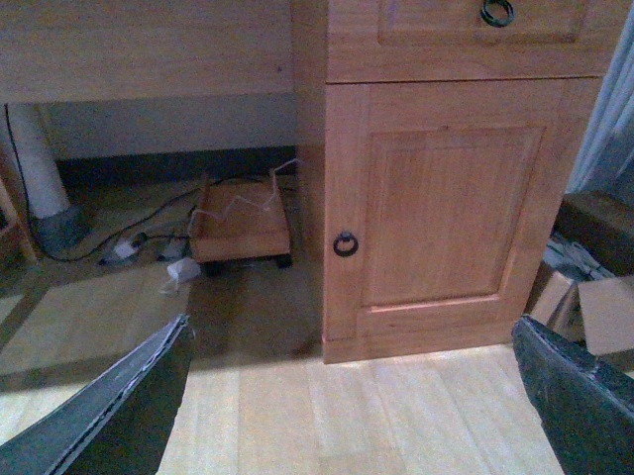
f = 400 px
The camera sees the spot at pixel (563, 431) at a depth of 8.3 cm.
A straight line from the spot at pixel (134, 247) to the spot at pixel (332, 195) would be 91.9 cm long.
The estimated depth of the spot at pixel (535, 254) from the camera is 70.4 cm.
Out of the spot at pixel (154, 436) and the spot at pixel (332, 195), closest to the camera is the spot at pixel (154, 436).
